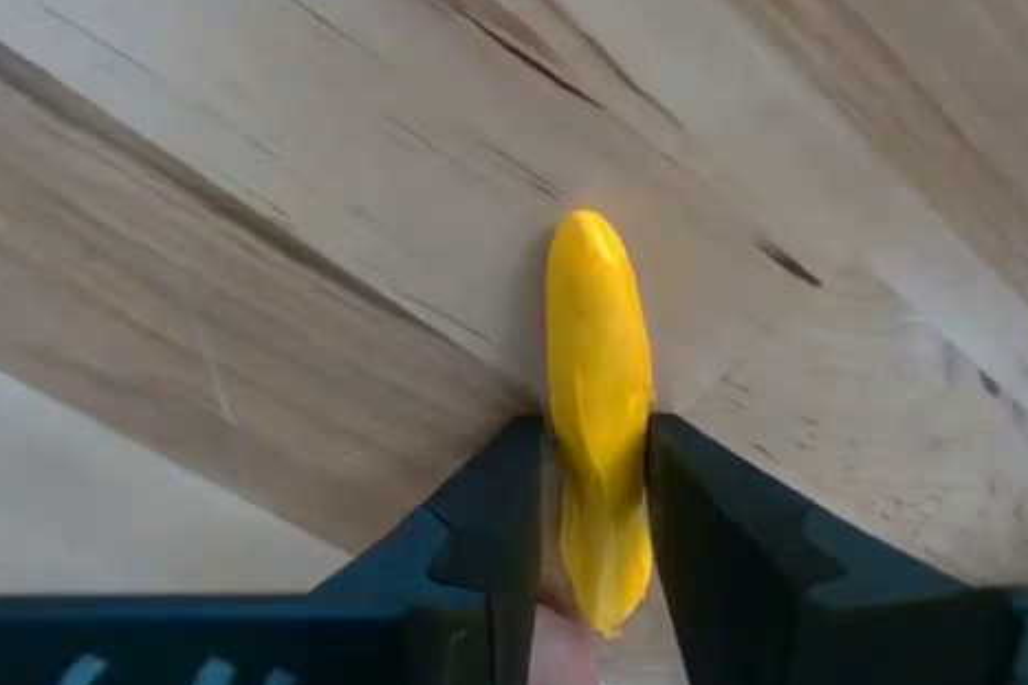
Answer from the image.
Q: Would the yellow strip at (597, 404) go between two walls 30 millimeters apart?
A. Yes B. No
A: A.
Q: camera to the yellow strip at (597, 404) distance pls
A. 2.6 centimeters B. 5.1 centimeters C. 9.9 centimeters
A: C.
